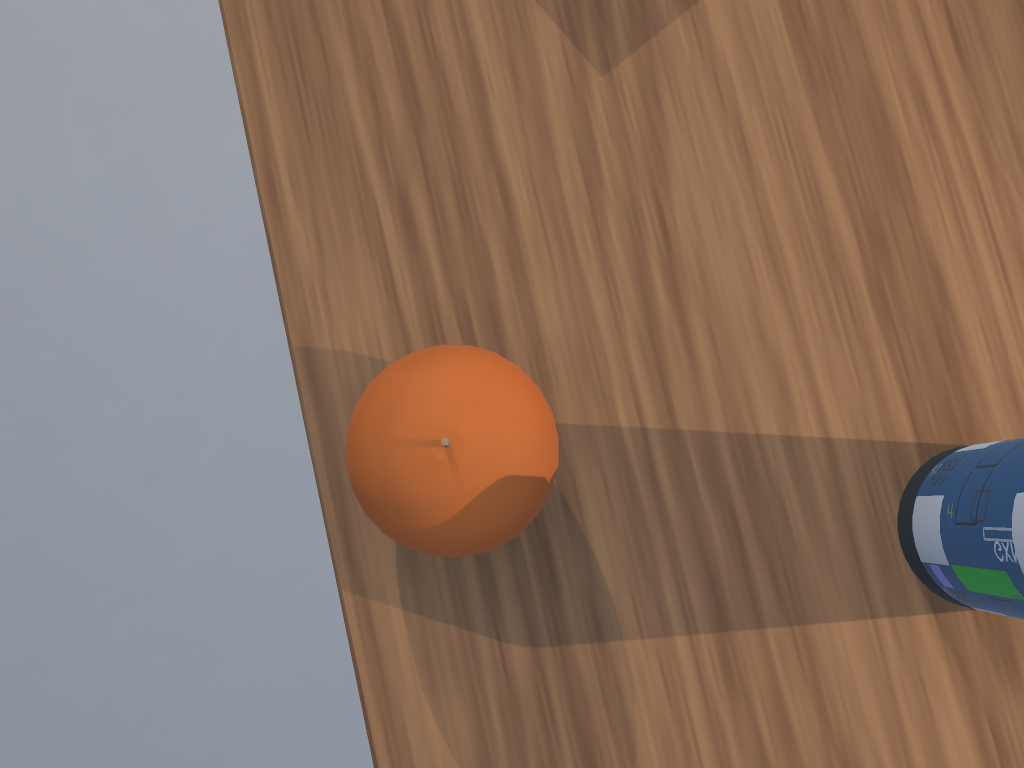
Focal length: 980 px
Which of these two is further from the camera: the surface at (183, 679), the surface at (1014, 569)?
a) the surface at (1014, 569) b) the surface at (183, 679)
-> b
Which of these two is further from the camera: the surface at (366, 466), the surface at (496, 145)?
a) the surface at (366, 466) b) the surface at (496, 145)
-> b
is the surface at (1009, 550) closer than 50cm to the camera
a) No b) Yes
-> b
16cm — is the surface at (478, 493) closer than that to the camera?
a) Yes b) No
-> b
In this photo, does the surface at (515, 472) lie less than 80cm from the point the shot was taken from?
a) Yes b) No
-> a
